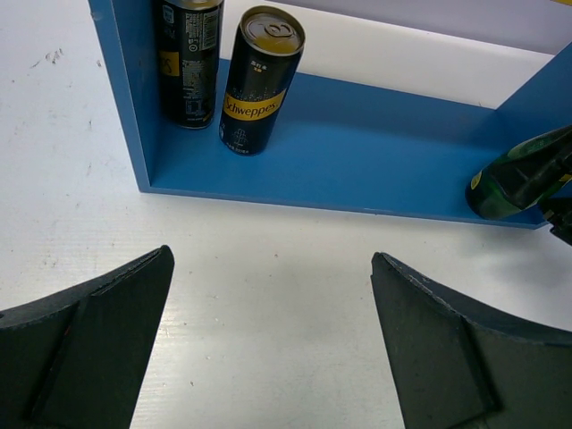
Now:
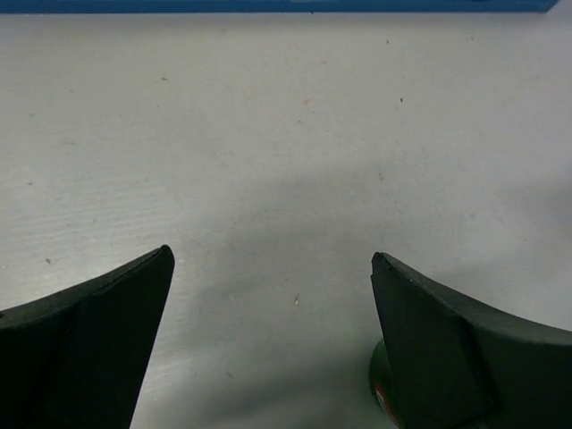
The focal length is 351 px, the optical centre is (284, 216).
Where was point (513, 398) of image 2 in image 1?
on the gripper
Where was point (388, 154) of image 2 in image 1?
hidden
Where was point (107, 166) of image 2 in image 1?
[236, 316]
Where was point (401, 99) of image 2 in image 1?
hidden
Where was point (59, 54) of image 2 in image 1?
[212, 227]
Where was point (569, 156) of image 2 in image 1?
hidden
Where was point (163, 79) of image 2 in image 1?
[276, 254]
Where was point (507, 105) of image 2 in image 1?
[505, 301]
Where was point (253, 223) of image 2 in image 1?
[326, 373]
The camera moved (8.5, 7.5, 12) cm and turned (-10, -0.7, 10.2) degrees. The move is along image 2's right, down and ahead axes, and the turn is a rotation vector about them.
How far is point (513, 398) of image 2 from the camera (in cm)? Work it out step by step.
Same point in image 1: it moves with the camera, so can't triangulate
Depth ≈ 6.0 cm
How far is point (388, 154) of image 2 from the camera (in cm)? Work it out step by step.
Same point in image 1: hidden, so can't triangulate
Depth ≈ 26.3 cm
